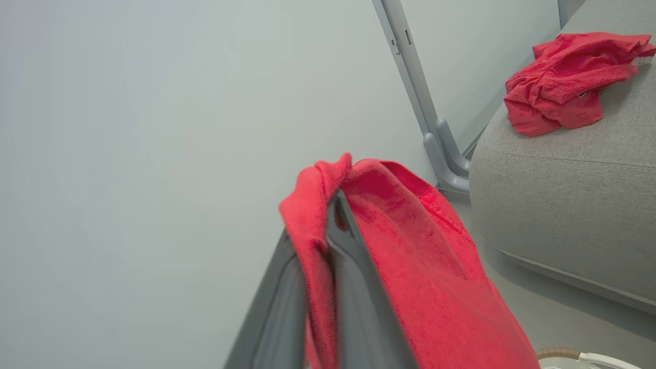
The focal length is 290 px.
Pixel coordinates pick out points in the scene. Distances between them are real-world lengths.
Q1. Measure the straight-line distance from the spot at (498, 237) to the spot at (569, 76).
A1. 30.3 centimeters

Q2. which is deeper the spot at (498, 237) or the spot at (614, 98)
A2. The spot at (498, 237)

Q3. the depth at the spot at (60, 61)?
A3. 32.9 centimeters

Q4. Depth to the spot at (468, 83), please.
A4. 89.5 centimeters

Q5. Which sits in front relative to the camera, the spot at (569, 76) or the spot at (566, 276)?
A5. The spot at (569, 76)

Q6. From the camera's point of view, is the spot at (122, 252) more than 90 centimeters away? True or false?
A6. False

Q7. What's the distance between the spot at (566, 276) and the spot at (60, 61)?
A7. 83.4 centimeters

